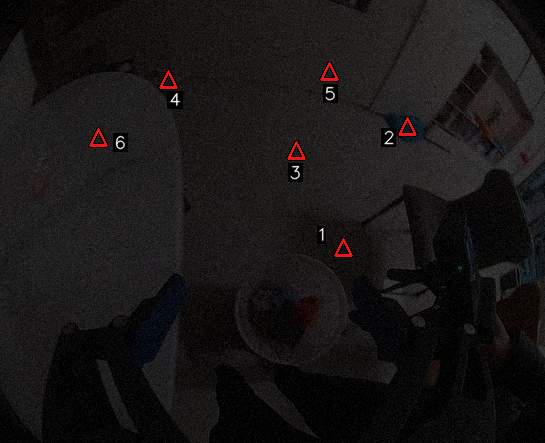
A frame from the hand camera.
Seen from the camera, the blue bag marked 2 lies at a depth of 156 centimeters.
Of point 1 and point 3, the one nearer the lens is point 1.
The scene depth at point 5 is 139 centimeters.
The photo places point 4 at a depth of 137 centimeters.
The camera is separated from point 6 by 26 centimeters.
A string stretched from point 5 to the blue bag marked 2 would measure 92 centimeters.
